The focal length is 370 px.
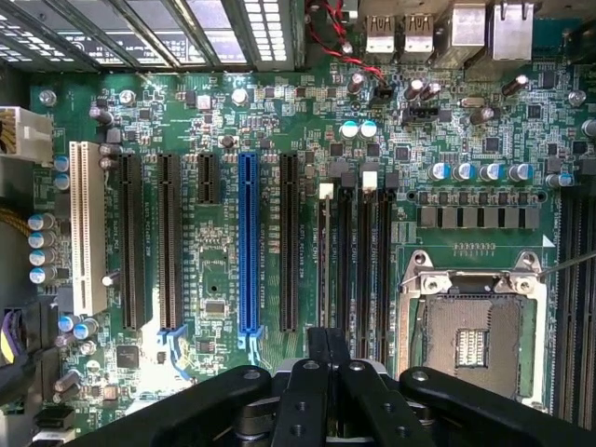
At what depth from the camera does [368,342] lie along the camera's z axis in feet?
0.623

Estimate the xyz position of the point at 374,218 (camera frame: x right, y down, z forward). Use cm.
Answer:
(3.9, -0.5, 18.6)

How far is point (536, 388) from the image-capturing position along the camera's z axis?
0.625 ft

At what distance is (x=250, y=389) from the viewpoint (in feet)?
0.314

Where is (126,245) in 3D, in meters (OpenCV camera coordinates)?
(-0.087, 0.009, 0.185)

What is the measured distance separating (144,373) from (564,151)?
24.8cm

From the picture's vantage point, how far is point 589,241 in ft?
0.596

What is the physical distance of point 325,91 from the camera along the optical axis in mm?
186

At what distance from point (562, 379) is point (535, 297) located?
46mm

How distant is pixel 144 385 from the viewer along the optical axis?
197mm

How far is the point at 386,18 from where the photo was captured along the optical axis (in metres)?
0.167

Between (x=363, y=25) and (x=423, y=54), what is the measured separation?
0.102 feet

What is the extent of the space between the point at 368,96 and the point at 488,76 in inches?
2.31

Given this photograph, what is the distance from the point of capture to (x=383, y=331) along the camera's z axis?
19.0 centimetres

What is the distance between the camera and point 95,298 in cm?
18.3

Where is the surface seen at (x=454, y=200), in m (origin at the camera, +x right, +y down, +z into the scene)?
(0.080, -0.014, 0.186)

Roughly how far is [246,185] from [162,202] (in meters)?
0.043

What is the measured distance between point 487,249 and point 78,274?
206 mm

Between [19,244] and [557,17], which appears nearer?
[557,17]
